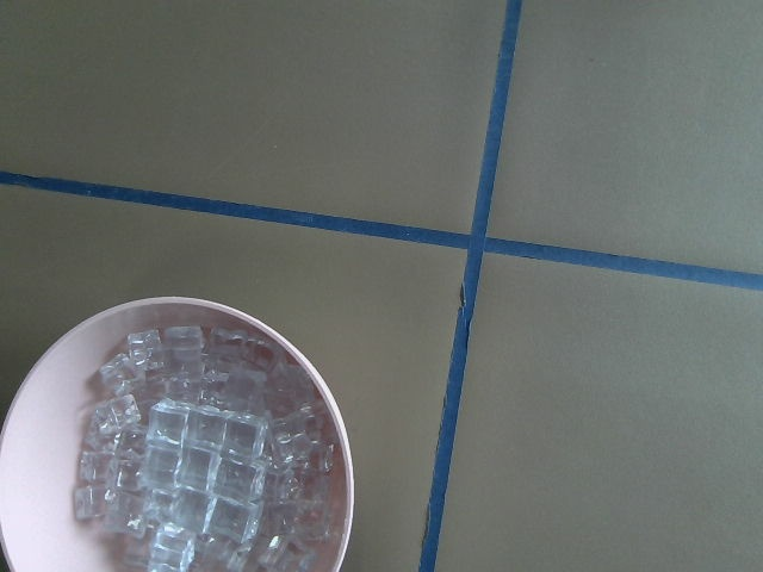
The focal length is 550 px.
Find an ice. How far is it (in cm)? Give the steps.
Location: (88, 497)
Opposite edges: (90, 485), (90, 517)
Span in pixels = 517 - 485 = 32 px
Real span ≈ 2.0 cm
Distance from the camera = focal length · real span / span in pixels = 550 · 2.0 / 32 = 34.4 cm
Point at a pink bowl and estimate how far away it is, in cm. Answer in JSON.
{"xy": [41, 440], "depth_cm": 32.8}
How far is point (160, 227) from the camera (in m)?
0.406
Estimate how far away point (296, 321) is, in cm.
39.0
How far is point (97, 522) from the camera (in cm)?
34.5
